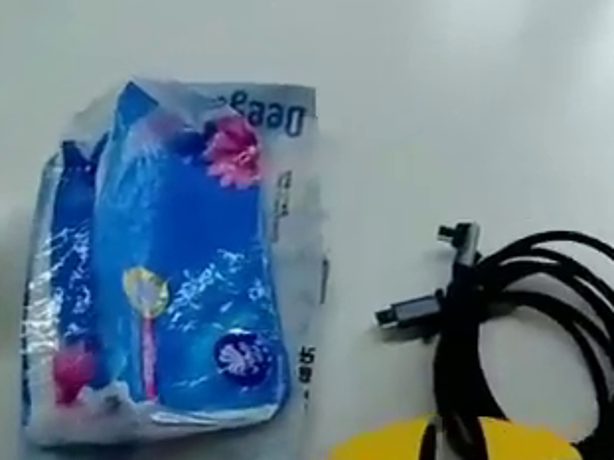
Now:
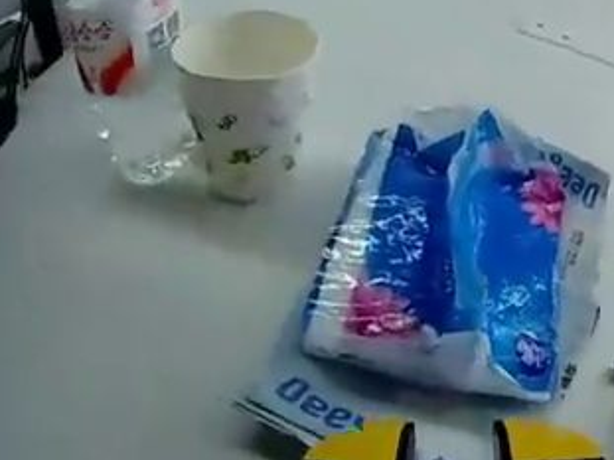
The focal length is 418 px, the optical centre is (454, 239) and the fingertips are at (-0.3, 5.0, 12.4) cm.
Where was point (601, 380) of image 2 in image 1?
[363, 347]
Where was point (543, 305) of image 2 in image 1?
[248, 286]
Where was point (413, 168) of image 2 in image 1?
[84, 185]
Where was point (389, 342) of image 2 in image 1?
[78, 412]
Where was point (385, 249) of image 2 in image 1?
[68, 297]
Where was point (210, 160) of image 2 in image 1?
out of view
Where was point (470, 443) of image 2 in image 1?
out of view
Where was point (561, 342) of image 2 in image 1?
[285, 324]
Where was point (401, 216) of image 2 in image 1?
[76, 249]
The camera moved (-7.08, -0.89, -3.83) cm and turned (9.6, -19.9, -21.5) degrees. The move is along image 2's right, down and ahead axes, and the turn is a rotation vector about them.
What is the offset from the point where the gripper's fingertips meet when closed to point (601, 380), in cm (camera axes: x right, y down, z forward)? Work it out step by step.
Same point in image 1: (363, 347)
Lens distortion: too large to triangulate
Depth by eye ≈ 18.8 cm
Right of the camera ≈ 7.2 cm
Down from the camera ≈ 6.9 cm
From the fingertips = (right, down, depth) − fingertips = (7.2, 6.9, 18.8) − (-0.3, 5.0, 12.4) = (7.5, 1.9, 6.4) cm
Would closing now pinch that exact spot? no
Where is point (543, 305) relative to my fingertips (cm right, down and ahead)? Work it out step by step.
Same point in image 1: (248, 286)
Lens distortion: too large to triangulate
Depth by eye ≈ 19.2 cm
Right of the camera = (x − centre x) × depth ÷ focal length = (543 − 454) × 19.2 ÷ 418 = 4.1 cm
Down from the camera = (y − centre y) × depth ÷ focal length = (305 − 239) × 19.2 ÷ 418 = 3.0 cm
From the fingertips = (right, down, depth) − fingertips = (4.1, 3.0, 19.2) − (-0.3, 5.0, 12.4) = (4.4, -2.0, 6.8) cm
Would closing now pinch that exact spot? no
